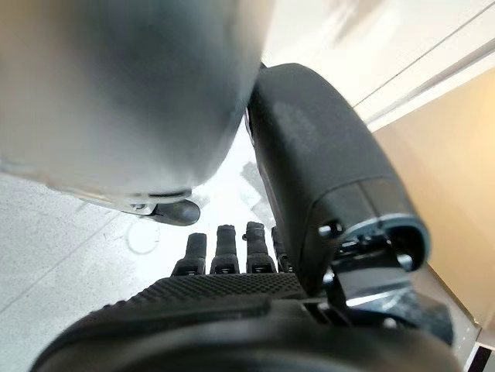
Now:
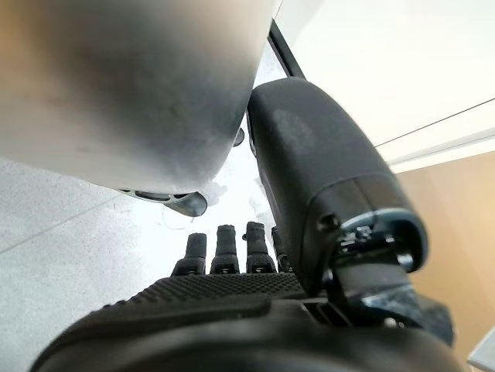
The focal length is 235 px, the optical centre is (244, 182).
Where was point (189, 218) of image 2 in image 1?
[184, 227]
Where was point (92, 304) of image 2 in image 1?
hidden
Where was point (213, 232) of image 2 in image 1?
[212, 233]
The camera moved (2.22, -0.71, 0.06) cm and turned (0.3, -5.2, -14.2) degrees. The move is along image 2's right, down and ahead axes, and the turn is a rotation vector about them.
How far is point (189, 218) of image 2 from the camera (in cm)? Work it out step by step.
Same point in image 1: (184, 227)
Lens distortion: small
Without the rotation = (184, 227) rotated by (-0.3, 5.2, 14.2) degrees = (197, 214)
Shift in x = 197 - 189 = 8 px, too small to triangulate
Depth ≈ 62.0 cm
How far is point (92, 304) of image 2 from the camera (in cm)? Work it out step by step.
Same point in image 1: hidden, so can't triangulate
Depth ≈ 55.6 cm
